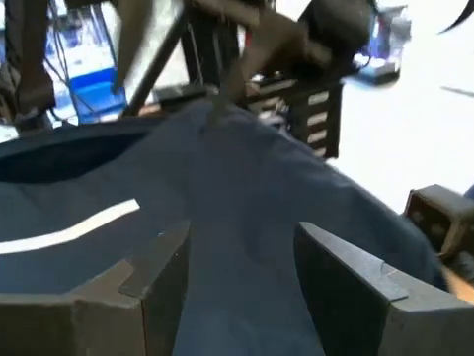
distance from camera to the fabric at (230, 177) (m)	0.277
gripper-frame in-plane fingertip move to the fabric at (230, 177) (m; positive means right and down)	(0.003, 0.036)
